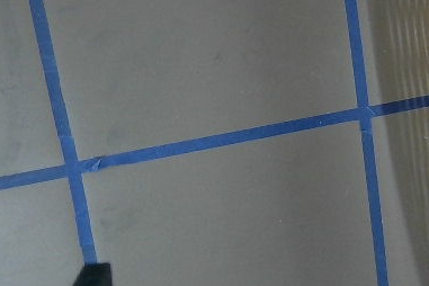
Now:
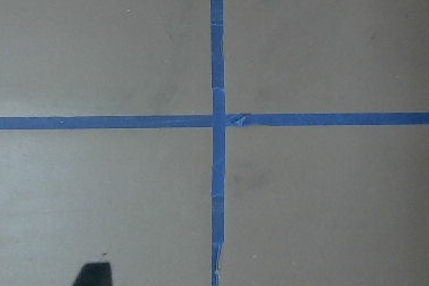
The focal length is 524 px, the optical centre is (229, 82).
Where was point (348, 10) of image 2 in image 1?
[187, 34]
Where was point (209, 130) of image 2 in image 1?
[65, 180]
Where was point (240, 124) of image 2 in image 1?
[96, 168]
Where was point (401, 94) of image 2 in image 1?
[256, 108]
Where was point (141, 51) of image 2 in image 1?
out of view
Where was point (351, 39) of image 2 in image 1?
[196, 63]
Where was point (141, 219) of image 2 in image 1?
[10, 284]
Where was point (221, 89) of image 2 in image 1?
[68, 136]
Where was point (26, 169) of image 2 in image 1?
out of view
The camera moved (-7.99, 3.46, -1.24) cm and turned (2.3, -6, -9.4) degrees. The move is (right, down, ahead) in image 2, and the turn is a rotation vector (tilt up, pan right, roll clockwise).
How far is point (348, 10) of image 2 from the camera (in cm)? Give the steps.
Same point in image 1: (187, 34)
Lens distortion: small
Corrected for the turn = (187, 34) rotated by (-2.3, 6, 9.4) degrees = (248, 53)
Parallax in x = 248 - 348 = -100 px
Pixels from centre = 248 - 229 = 19 px
Depth = (focal length * move right - pixels from centre * move ahead) / parallax = (524 * (-7.99) - 19 * (-1.24)) / (-100) = (-4186.76 - (-23.56)) / (-100) = -4163.2 / (-100) = 41.6 cm
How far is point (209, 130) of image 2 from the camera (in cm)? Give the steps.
Same point in image 1: (65, 180)
Lens distortion: small
Corrected for the turn = (65, 180) rotated by (-2.3, 6, 9.4) degrees = (107, 176)
Parallax in x = 107 - 209 = -102 px
Pixels from centre = 107 - 229 = -122 px
Depth = (focal length * move right - pixels from centre * move ahead) / parallax = (524 * (-7.99) - (-122) * (-1.24)) / (-102) = (-4186.76 - 151.28) / (-102) = -4338.04 / (-102) = 42.5 cm
